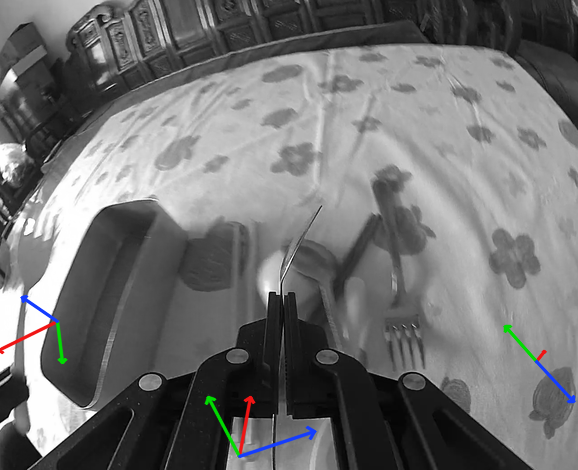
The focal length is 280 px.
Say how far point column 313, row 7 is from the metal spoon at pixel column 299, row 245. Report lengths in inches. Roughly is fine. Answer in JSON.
{"answer_in": 44}
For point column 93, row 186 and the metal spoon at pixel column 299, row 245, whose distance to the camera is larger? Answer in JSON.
{"answer": "point column 93, row 186"}
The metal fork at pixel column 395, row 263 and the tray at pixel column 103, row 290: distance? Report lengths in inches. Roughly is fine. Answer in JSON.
{"answer_in": 12}
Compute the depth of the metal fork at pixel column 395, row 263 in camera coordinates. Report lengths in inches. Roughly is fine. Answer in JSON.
{"answer_in": 8}
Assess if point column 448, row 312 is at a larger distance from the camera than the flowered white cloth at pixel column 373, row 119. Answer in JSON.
{"answer": false}
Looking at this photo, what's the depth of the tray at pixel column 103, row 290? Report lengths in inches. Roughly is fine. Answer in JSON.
{"answer_in": 11}
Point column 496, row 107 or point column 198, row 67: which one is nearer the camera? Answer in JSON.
{"answer": "point column 496, row 107"}
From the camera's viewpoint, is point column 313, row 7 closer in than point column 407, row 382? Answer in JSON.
{"answer": false}
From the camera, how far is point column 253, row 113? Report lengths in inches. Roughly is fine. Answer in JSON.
{"answer_in": 15}
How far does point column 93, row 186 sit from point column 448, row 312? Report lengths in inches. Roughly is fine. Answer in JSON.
{"answer_in": 23}
